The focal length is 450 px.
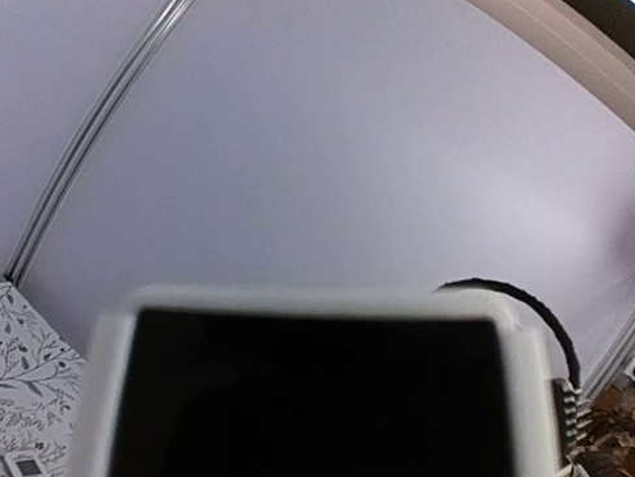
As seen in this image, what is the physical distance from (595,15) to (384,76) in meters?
2.08

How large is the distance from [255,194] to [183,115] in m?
0.20

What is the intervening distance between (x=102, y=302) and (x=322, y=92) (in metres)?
0.56

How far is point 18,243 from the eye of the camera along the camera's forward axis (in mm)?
757

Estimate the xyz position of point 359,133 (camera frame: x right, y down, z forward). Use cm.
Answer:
(6.9, -17.3, 71.8)

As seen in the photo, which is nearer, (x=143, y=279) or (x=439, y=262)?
(x=439, y=262)

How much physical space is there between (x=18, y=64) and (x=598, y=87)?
256.9cm

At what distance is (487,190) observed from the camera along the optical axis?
2.301 ft

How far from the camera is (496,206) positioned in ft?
2.30

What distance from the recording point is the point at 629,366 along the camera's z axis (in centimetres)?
65.7

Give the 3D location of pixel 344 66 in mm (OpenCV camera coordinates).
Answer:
(47, -290, 715)

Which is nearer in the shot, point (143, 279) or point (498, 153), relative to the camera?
point (498, 153)

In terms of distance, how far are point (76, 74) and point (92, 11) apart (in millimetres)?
116

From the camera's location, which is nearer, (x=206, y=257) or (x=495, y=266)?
(x=495, y=266)

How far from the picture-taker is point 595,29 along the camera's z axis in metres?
1.87

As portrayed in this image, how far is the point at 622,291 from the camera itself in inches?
26.82

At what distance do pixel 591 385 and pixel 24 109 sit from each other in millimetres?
1064

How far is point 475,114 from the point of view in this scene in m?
0.70

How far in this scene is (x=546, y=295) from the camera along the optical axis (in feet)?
2.29

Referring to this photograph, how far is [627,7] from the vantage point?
1.86 metres

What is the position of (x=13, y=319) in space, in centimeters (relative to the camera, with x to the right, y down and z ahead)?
(-53.7, 15.1, 66.0)
